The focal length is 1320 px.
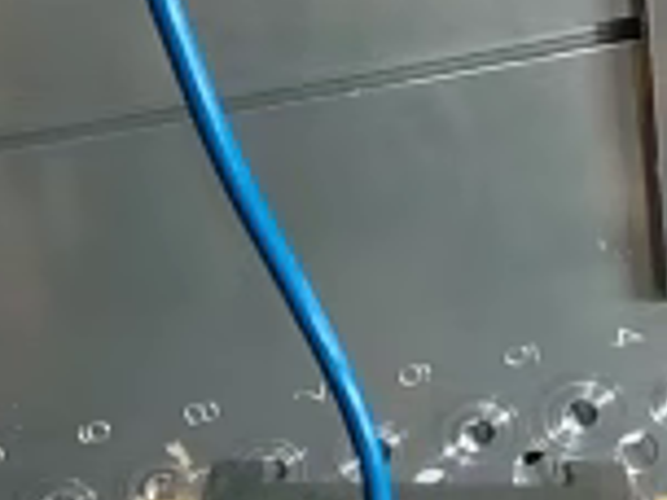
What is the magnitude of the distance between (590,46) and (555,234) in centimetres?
3.3

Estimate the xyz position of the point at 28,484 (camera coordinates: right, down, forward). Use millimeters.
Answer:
(-57, 44, 246)

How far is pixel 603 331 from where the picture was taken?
241mm

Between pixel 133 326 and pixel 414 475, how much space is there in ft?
0.198

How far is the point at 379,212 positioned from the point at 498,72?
3.1 centimetres

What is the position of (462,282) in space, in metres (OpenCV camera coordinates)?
(0.023, 0.006, 0.237)

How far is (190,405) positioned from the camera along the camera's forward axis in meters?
0.242

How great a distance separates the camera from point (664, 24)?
21.9cm

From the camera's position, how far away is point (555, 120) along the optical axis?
0.228m

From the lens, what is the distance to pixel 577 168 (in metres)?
0.231

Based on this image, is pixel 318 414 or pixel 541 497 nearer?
pixel 541 497

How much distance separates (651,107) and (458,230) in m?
0.039

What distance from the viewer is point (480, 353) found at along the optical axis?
0.792 feet

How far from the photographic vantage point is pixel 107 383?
240 mm

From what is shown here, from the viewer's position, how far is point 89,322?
0.774 ft

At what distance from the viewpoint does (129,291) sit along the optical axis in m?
0.234

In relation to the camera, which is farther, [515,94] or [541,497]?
[515,94]

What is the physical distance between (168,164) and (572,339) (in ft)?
0.261

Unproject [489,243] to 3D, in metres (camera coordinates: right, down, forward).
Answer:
(0.028, -0.001, 0.235)

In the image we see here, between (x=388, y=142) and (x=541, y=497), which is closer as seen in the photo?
(x=541, y=497)

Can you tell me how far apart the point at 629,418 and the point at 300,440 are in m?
0.063
